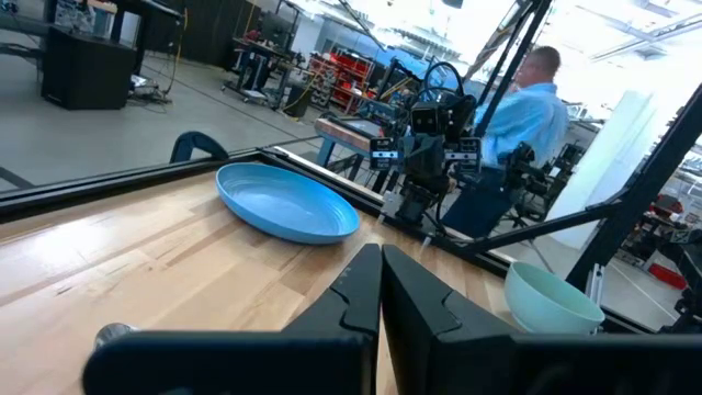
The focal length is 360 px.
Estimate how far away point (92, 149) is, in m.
2.390
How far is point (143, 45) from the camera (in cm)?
360.6
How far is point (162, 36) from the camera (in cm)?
420.6
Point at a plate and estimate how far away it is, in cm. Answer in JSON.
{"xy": [286, 204], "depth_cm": 65.0}
